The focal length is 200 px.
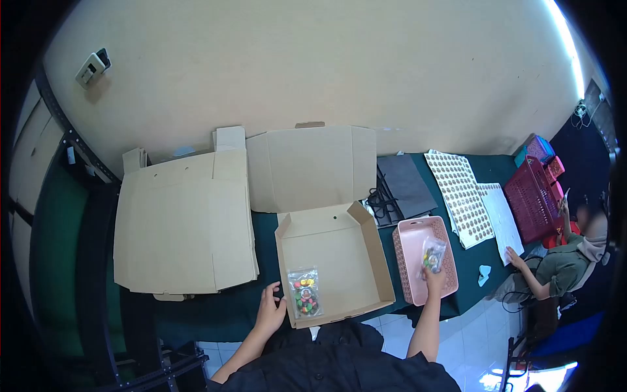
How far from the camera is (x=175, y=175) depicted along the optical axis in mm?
482

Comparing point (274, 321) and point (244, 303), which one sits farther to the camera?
point (244, 303)

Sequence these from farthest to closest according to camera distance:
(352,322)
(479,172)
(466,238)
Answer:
(479,172) > (466,238) > (352,322)

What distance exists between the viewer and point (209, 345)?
3.219 feet

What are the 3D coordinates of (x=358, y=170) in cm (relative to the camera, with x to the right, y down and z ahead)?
(16.0, -11.0, 74.9)

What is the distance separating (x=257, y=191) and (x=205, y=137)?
0.271m

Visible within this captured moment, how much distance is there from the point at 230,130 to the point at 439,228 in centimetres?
86.5

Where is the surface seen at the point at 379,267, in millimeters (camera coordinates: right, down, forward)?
(208, 228, 622)

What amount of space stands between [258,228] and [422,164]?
809 millimetres

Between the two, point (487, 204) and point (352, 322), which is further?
point (487, 204)

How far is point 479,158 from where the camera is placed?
41.36 inches

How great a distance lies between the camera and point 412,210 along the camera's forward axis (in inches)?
29.46

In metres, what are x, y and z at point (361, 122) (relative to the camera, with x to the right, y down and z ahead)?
(0.166, -0.287, 0.697)

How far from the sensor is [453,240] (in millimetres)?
720

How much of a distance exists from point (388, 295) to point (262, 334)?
421 mm

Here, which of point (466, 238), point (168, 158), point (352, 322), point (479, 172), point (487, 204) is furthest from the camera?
point (479, 172)

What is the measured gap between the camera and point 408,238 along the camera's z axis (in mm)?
732

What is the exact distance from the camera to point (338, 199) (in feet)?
2.524

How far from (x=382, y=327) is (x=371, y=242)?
3.313ft

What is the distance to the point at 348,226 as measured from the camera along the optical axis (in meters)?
0.753

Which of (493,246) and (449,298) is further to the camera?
(493,246)

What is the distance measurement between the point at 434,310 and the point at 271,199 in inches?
25.95

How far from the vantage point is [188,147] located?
585 mm
